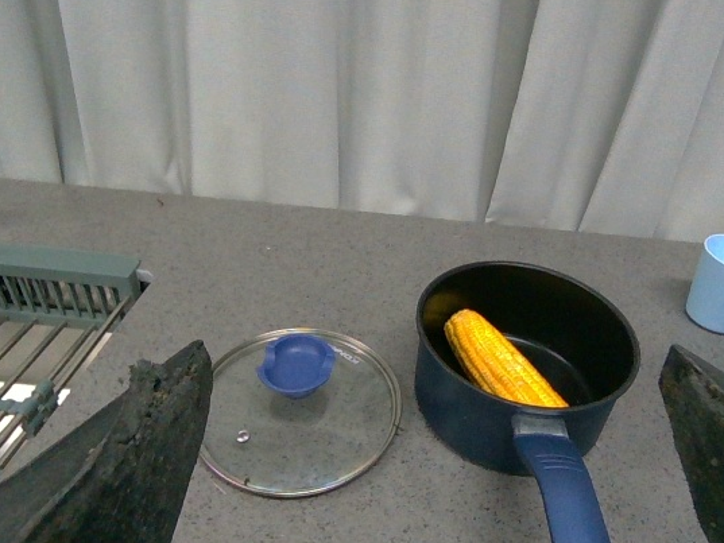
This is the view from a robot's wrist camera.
Query: Does pixel (116, 499) appear deeper in the image than pixel (715, 68)? Reply YES or NO.
Result: NO
Query: Give the 3D distance separating pixel (669, 150) and pixel (715, 68). Round it.
Result: 0.10 m
Query: Taking 0.1 m as the threshold, is the pot @ (477, 402) beyond it from the camera? Reply YES or NO.
Result: YES
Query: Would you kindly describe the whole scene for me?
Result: A grey, speckled tabletop stands in front of a pale curtain. On it are a dark pot with a blue handle, holding a yellow ear of corn, and a round glass lid with a blue knob. A grey-green rack is at the left, a light blue cup is at the right edge, and two dark gripper fingers show at the sides.
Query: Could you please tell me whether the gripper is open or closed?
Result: The gripper is open, with its two dark fingers spread wide apart.
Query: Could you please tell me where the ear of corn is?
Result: Inside the dark pot.
Query: Please determine how far apart pixel (116, 499) and the pot @ (477, 402) are. Round it.
Result: 0.32 m
